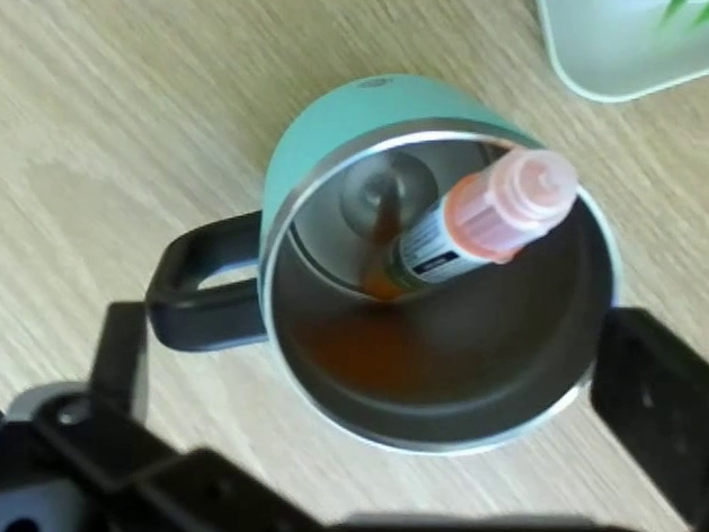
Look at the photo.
<question>Say the depth of the orange marker at pixel 478,219.</question>
<answer>About 20.0 cm</answer>
<question>Say the depth of the worktop at pixel 65,105.</question>
<answer>About 29.2 cm</answer>
<question>Say the depth of the mug at pixel 460,372.</question>
<answer>About 25.5 cm</answer>
<question>Say the depth of the spot at pixel 688,449.</question>
<answer>About 14.1 cm</answer>
<question>Say the depth of the spot at pixel 675,429.</question>
<answer>About 14.4 cm</answer>
